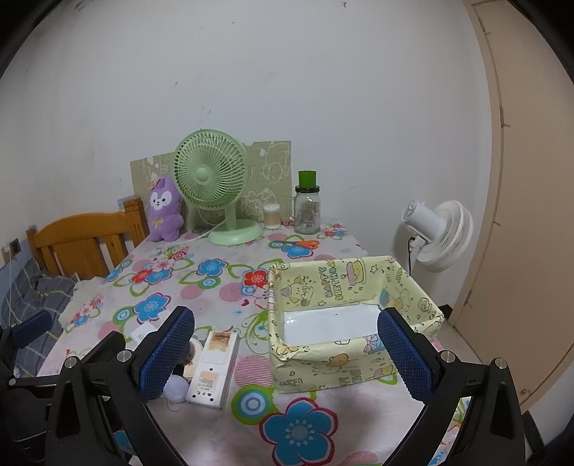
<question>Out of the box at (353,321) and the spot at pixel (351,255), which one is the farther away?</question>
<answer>the spot at pixel (351,255)</answer>
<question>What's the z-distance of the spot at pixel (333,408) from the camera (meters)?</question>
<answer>0.202 m</answer>
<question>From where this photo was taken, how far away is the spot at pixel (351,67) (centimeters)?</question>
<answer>56.8 cm</answer>
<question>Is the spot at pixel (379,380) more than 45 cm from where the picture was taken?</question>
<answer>no</answer>
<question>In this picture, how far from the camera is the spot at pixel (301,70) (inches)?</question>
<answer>22.5 in</answer>
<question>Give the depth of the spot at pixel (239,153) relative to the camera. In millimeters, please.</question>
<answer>486 mm</answer>
